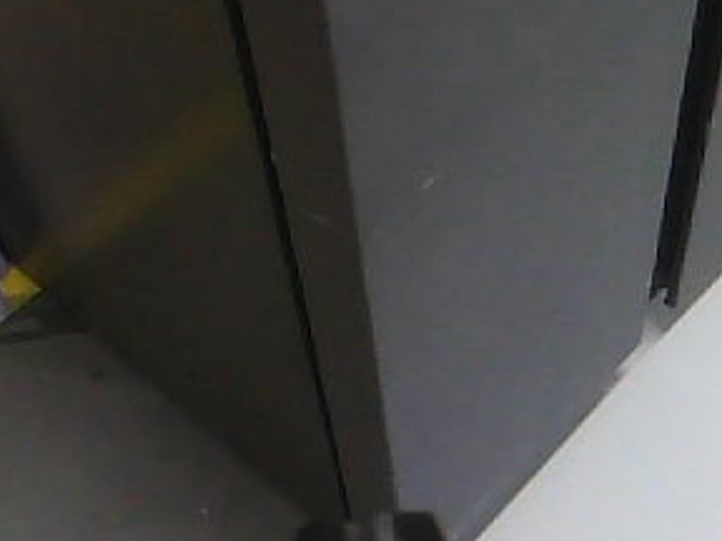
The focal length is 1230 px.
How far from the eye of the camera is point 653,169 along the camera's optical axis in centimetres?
103.3

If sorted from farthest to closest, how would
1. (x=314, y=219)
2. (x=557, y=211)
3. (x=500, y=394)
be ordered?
1. (x=500, y=394)
2. (x=557, y=211)
3. (x=314, y=219)

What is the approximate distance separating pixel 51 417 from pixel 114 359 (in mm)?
90

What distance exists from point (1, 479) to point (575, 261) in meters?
0.659

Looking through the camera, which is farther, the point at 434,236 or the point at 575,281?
the point at 575,281

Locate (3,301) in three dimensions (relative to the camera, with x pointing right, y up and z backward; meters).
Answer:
(-0.402, -0.036, -1.389)

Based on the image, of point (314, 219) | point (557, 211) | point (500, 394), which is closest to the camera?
point (314, 219)

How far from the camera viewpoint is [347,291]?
78.0 cm

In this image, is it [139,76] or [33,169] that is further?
[33,169]

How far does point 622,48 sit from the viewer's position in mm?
857

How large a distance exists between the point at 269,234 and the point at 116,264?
1.121 feet

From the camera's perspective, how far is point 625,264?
109.6 cm

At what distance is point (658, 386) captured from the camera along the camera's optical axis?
4.170 ft

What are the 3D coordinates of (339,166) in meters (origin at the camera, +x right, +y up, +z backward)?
(-0.012, 0.057, -0.678)

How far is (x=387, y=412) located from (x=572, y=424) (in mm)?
412

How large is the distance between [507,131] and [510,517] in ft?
1.753

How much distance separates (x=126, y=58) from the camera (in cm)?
77.3

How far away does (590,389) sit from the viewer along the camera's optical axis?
1211 mm

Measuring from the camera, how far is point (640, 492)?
3.954ft

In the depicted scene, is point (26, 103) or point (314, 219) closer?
point (314, 219)

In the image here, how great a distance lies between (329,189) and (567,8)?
7.82 inches

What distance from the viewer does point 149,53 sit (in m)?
0.742

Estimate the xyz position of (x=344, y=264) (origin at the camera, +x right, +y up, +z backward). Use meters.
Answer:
(-0.010, 0.004, -0.754)
